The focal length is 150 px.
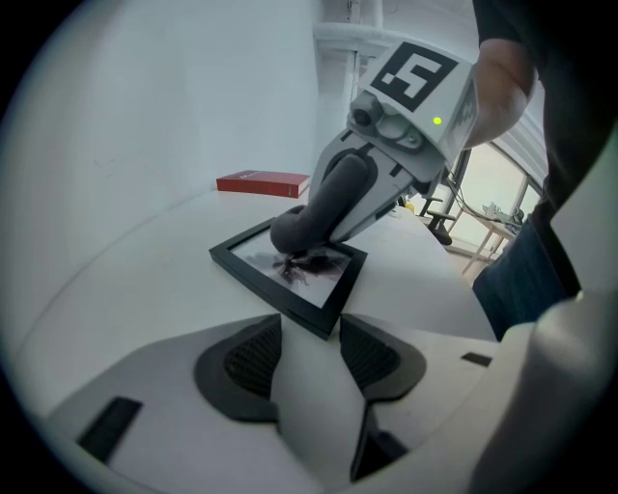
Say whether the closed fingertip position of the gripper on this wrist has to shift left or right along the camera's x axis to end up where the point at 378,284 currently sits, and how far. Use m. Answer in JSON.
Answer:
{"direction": "right", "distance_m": 0.068}

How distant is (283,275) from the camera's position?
0.471ft

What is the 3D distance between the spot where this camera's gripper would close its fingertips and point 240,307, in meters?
0.069

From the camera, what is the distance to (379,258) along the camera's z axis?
7.51 inches

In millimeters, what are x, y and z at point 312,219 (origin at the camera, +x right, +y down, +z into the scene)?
(2, -24, 135)

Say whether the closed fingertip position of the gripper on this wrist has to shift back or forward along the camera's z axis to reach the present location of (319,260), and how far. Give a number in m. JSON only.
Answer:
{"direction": "forward", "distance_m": 0.055}

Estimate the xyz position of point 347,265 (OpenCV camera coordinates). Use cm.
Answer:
(4.2, 2.4, 16.3)

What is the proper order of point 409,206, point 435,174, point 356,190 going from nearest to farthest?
point 435,174
point 356,190
point 409,206

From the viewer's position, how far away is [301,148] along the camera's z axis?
1021 mm

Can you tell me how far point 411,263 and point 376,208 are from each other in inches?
4.96

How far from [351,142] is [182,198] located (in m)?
0.398

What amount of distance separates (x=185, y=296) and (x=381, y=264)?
0.226 metres

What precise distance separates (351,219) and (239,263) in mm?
122

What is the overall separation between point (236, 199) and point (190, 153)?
0.584 ft

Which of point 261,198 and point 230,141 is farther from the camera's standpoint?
point 230,141

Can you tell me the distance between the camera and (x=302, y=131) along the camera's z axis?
94.9cm

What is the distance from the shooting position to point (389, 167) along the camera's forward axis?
0.108 metres

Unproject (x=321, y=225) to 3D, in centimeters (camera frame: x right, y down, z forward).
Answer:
(1.0, -1.9, 13.7)

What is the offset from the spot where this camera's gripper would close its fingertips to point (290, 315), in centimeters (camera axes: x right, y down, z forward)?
(-2.4, 0.4, 0.1)

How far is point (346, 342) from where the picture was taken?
3.40 inches

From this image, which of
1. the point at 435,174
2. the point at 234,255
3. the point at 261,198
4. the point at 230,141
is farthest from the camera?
the point at 230,141

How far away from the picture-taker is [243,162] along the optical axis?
1.570ft

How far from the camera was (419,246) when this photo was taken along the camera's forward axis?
22.8 cm

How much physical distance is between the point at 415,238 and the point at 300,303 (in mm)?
264

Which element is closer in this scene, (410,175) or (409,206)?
(410,175)

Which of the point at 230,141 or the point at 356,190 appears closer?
the point at 356,190

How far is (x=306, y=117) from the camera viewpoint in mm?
941
